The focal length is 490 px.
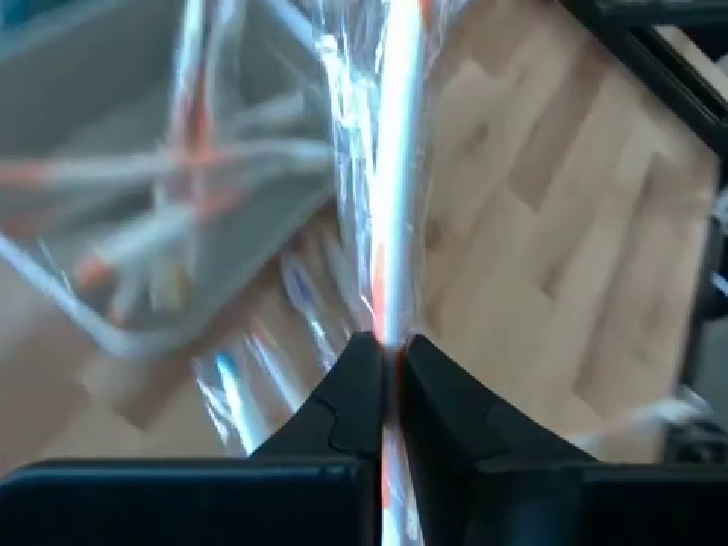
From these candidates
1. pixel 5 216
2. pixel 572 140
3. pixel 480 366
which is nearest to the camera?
pixel 5 216

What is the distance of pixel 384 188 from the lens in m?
0.094

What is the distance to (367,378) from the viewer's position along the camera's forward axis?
0.081m

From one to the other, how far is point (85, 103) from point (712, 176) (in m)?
0.650

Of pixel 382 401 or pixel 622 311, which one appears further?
pixel 622 311

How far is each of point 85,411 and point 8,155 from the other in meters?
0.131

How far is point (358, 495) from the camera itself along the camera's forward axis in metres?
0.035

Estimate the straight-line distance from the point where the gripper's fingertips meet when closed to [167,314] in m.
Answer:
0.168

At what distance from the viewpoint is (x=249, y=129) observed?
0.284m

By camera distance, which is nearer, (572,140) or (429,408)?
(429,408)

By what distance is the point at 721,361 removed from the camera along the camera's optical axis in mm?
1951

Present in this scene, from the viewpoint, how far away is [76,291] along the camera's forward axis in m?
0.234

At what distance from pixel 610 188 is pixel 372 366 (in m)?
0.481

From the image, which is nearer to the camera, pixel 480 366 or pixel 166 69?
pixel 166 69

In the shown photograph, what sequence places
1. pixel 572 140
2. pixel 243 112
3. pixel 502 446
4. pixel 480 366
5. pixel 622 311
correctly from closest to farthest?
1. pixel 502 446
2. pixel 243 112
3. pixel 480 366
4. pixel 622 311
5. pixel 572 140

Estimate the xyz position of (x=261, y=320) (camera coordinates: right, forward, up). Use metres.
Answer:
(-0.059, 0.281, -0.028)

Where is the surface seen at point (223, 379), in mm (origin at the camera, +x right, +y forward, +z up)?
(-76, 261, -58)

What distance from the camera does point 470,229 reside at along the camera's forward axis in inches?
15.26

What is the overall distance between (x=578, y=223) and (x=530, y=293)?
0.105 metres

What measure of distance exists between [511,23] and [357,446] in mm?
563

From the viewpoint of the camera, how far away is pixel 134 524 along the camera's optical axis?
0.035 meters

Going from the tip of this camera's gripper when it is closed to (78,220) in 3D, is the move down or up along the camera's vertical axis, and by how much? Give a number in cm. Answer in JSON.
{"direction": "up", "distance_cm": 4.6}

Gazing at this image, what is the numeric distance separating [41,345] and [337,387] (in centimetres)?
21.8

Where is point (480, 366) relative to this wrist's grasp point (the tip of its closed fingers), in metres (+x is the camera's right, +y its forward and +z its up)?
(0.075, 0.234, -0.045)

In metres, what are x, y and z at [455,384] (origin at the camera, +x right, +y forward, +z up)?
(0.014, 0.079, -0.018)

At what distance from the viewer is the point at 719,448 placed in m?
0.362

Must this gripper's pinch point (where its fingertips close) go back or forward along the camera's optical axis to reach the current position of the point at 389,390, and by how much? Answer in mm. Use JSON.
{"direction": "back", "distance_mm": 21}
